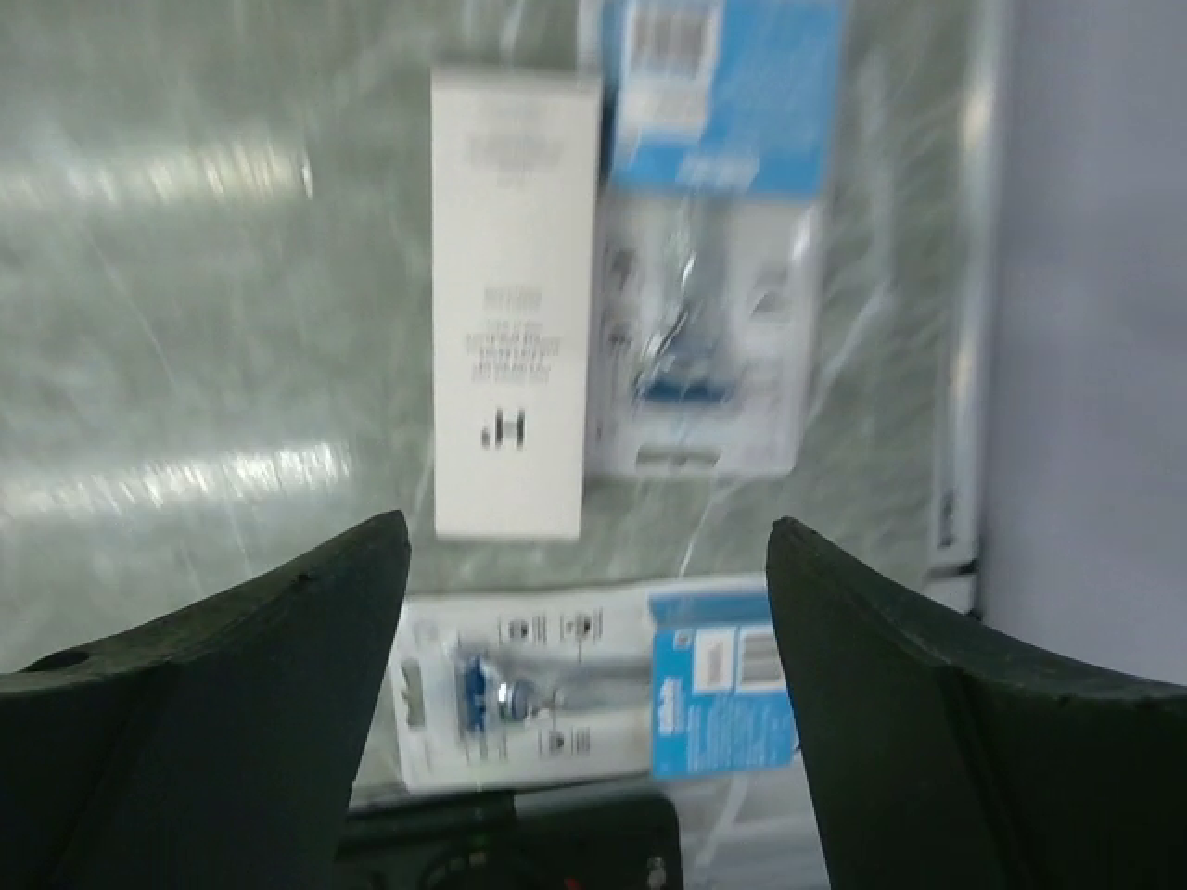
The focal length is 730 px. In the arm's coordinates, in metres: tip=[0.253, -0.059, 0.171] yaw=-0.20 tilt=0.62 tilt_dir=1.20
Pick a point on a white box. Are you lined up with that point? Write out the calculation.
White box: at (516, 134)
Spot straight below the gripper: (556, 402)
Offset right in the picture ~ -0.012 m
Offset up in the picture ~ 0.093 m
Picture right, in the arm's axes = (cos(yaw), sin(yaw)) = (cos(-0.20), sin(-0.20)) = (0.980, -0.199)
Picture up, in the arm's axes = (-sin(yaw), cos(yaw)) = (0.199, 0.980)
Move = offset right * picture right + offset up * picture up = -0.012 * (0.980, -0.199) + 0.093 * (0.199, 0.980) = (0.007, 0.094) m
Goal = tip + move = (0.253, -0.059) + (0.007, 0.094) = (0.260, 0.035) m
Length of the move = sqrt(0.007**2 + 0.094**2) = 0.094 m
Lined up (within 0.02 m)? 0.094 >= 0.02, so no
